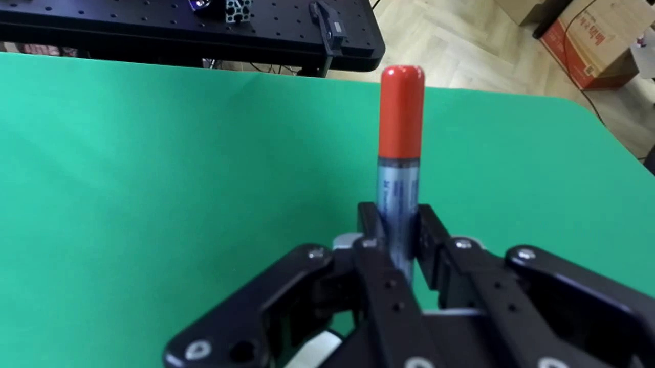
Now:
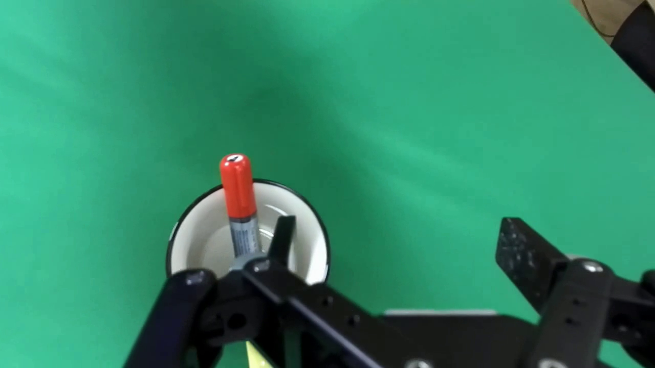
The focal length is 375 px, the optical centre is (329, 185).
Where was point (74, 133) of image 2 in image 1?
[110, 238]
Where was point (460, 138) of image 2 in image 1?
hidden
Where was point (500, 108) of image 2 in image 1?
[555, 238]
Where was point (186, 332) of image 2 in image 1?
on the gripper
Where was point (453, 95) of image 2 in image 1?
[504, 221]
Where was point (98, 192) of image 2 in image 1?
[120, 307]
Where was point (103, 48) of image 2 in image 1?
[156, 152]
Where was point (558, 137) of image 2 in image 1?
[622, 276]
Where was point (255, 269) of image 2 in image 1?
on the gripper
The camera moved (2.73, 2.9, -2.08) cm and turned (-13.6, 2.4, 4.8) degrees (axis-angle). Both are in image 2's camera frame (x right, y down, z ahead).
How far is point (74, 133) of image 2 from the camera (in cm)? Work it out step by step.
Match in image 1: (110, 238)
Lens distortion: small
With the camera's turn undone = (110, 238) rotated by (13.6, -2.4, -4.8) degrees = (93, 168)
Parallax in y = 168 − 133 = 35 px
Pixels from centre = 168 − 185 = -17 px
Depth = (focal length × move down − pixels from centre × move ahead) / parallax = (375 × 2.9 − (-17) × (-2.08)) / 35 = (1087.5 − 35.36) / 35 = 1052.14 / 35 = 30.1 cm
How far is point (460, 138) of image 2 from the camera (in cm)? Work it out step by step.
Match in image 1: hidden, so can't triangulate
Depth by eye ≈ 39.5 cm
